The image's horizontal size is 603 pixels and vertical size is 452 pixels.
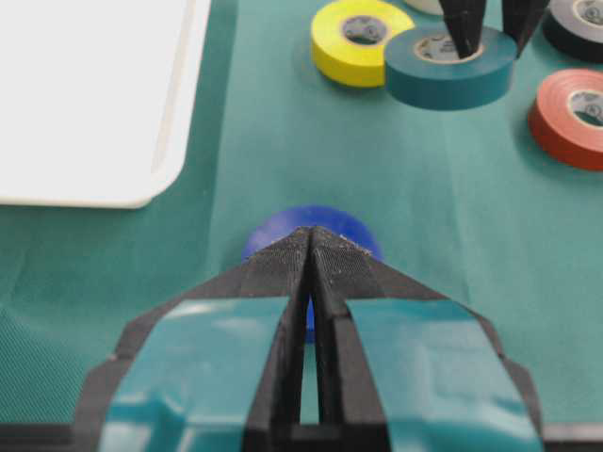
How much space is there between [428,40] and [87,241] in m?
0.214

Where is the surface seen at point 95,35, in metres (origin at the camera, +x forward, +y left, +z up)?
(0.441, 0.144, 0.139)

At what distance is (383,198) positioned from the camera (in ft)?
1.197

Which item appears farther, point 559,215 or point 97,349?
point 559,215

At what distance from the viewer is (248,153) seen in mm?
381

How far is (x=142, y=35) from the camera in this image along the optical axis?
44.3 cm

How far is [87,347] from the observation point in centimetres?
30.0

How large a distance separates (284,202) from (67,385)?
0.508ft

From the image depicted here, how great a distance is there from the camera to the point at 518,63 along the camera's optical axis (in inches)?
17.60

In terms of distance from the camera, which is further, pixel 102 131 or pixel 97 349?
pixel 102 131

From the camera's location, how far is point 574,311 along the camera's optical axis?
1.066ft

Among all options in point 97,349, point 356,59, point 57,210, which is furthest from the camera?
point 356,59

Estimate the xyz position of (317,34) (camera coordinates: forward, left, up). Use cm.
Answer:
(42.8, -2.0, 13.5)

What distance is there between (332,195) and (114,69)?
183 mm

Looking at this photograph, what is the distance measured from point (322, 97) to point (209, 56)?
0.089 metres

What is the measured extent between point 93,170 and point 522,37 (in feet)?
0.825

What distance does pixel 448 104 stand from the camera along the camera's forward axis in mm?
285

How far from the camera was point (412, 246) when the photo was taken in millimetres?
345

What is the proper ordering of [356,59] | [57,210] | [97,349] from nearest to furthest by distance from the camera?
[97,349]
[57,210]
[356,59]

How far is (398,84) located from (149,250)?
161 millimetres

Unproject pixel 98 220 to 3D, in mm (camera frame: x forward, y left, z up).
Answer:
(346, 111, 1)

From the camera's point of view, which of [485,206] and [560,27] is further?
[560,27]

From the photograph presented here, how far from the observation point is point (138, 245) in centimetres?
33.7
